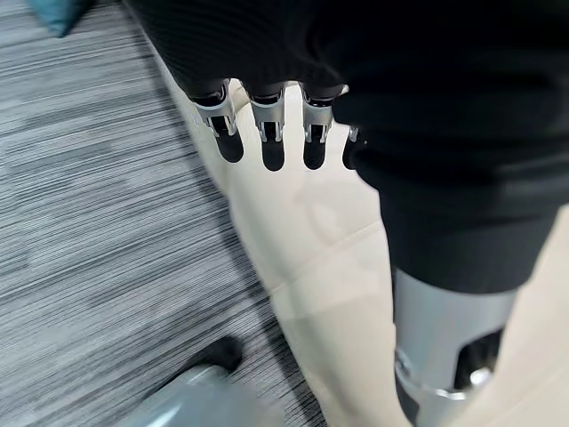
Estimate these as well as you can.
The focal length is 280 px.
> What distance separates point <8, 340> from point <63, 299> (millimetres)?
My estimate is 109 mm.
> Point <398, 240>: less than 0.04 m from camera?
no
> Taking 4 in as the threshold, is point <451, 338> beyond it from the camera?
no
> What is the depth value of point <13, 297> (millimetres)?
Close to 540 mm.
